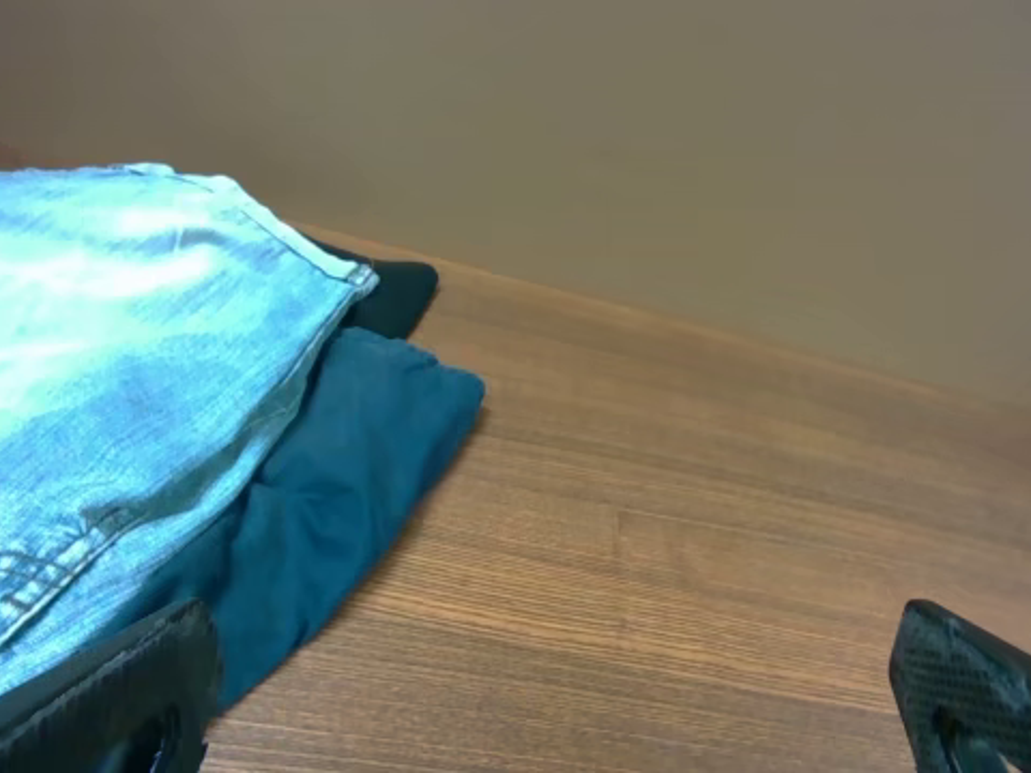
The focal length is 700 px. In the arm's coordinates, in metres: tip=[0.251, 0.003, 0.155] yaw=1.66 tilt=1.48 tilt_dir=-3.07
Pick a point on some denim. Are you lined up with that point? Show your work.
Denim: pixel (67, 409)
Where the gripper would land if it went straight down: below the image
Error right in the image ≈ -0.170 m
Error up in the image ≈ 0.165 m
Image right, in the arm's axes = (cos(yaw), sin(yaw)) = (cos(1.66), sin(1.66)) = (-0.089, 0.996)
Image up, in the arm's axes = (-sin(yaw), cos(yaw)) = (-0.996, -0.089)
Move = error right × image right + error up × image up = -0.170 × (-0.089, 0.996) + 0.165 × (-0.996, -0.089) = (-0.149, -0.184) m
Goal = tip + move = (0.251, 0.003) + (-0.149, -0.184) = (0.102, -0.181) m
Distance to move = √((-0.149)² + (-0.184)²) = 0.237 m
Lined up (within 0.02 m)? 0.237 ≥ 0.02, so no
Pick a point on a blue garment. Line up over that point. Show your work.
Blue garment: pixel (357, 484)
Where the gripper would land if it went straight down: below the image
Error right in the image ≈ -0.056 m
Error up in the image ≈ 0.188 m
Image right, in the arm's axes = (cos(yaw), sin(yaw)) = (cos(1.66), sin(1.66)) = (-0.089, 0.996)
Image up, in the arm's axes = (-sin(yaw), cos(yaw)) = (-0.996, -0.089)
Move = error right × image right + error up × image up = -0.056 × (-0.089, 0.996) + 0.188 × (-0.996, -0.089) = (-0.182, -0.073) m
Goal = tip + move = (0.251, 0.003) + (-0.182, -0.073) = (0.069, -0.070) m
Distance to move = √((-0.182)² + (-0.073)²) = 0.196 m
Lined up to begin with (within 0.02 m)? 0.196 ≥ 0.02, so no
